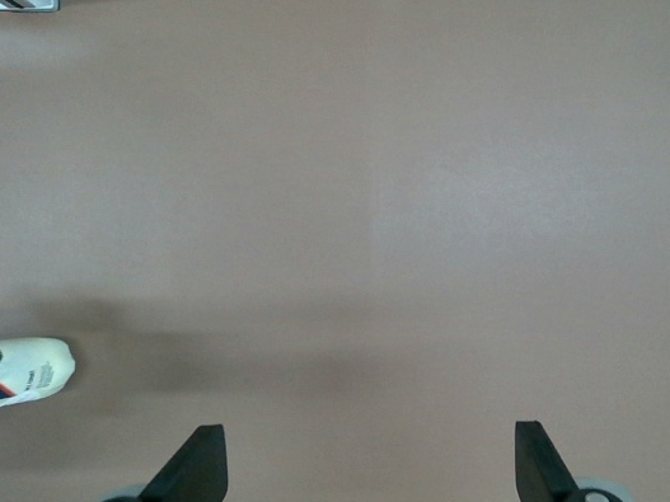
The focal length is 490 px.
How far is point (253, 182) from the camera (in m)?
0.63
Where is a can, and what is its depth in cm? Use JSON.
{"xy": [32, 371], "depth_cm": 54.9}
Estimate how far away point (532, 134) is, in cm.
62.1
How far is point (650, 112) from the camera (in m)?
0.62
